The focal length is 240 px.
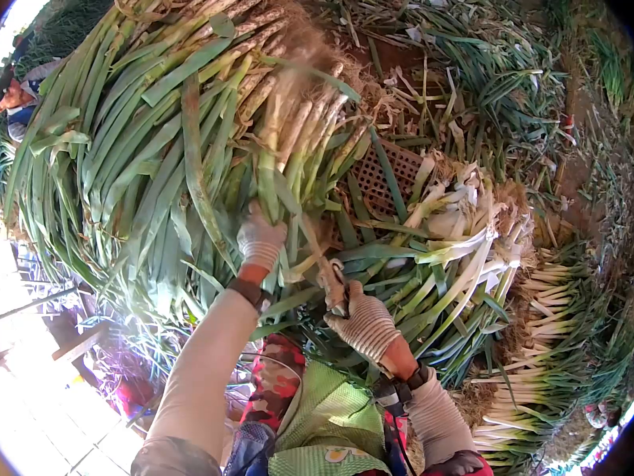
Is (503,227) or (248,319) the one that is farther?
(503,227)

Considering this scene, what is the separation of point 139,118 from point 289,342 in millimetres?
680

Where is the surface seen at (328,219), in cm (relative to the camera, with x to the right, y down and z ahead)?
(3.1, -5.2, 69.5)

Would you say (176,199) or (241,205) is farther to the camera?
(241,205)

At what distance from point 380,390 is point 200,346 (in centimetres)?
24.1

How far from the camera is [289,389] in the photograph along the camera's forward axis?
514 mm

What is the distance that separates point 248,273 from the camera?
1.249 ft

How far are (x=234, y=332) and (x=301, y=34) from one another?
1.911 ft

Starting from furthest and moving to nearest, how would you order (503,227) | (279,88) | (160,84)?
(503,227)
(279,88)
(160,84)

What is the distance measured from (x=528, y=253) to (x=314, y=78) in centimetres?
72.5

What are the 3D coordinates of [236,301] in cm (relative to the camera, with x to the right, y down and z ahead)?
(-11.6, 9.3, 33.3)

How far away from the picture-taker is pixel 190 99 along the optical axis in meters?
0.307

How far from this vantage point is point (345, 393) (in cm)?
54.6

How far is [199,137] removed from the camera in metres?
0.319

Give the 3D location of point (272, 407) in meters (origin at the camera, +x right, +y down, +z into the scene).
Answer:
(-0.099, 0.397, 0.461)

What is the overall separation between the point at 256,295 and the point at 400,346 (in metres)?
0.232

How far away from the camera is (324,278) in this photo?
379mm

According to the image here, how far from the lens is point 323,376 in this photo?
0.589 metres

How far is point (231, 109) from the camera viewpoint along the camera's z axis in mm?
350

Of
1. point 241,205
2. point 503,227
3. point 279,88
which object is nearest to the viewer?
point 279,88

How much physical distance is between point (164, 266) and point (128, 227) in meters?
0.104

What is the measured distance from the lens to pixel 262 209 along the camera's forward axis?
17.43 inches

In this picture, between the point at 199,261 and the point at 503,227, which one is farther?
the point at 503,227
